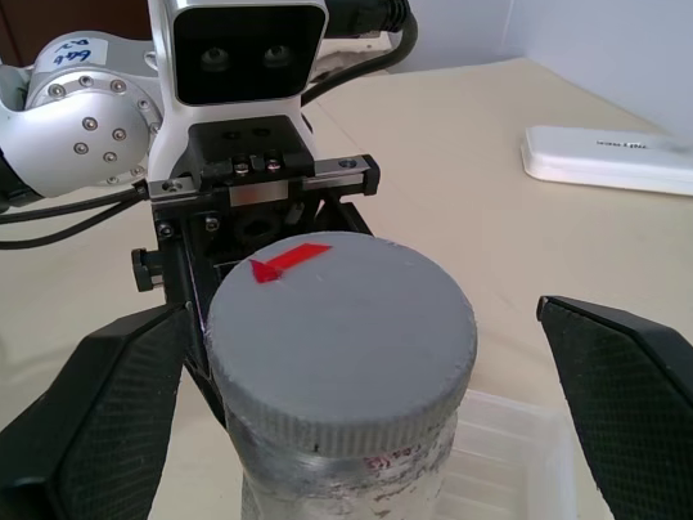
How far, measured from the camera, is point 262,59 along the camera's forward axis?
0.146 meters

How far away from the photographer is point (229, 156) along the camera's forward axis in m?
0.156

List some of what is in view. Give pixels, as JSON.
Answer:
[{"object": "clear plastic box", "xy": [504, 484]}]

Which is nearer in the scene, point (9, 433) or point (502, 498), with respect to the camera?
point (9, 433)

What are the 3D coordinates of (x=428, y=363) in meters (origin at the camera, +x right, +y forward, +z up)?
(0.014, 0.084, -0.017)

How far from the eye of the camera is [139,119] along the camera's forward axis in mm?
216

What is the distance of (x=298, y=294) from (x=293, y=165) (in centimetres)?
7.5

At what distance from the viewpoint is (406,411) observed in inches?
3.01

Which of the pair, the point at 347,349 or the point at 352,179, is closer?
the point at 347,349

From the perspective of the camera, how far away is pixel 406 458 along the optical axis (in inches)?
3.27

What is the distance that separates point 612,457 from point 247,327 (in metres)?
0.062

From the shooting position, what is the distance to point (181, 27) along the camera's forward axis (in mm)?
127

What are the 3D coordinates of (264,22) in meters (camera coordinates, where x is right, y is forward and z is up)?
(-0.021, 0.133, 0.062)

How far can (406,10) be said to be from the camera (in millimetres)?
170

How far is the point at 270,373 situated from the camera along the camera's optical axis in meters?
0.080

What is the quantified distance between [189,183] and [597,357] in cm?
12.3

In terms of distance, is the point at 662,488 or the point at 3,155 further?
the point at 3,155
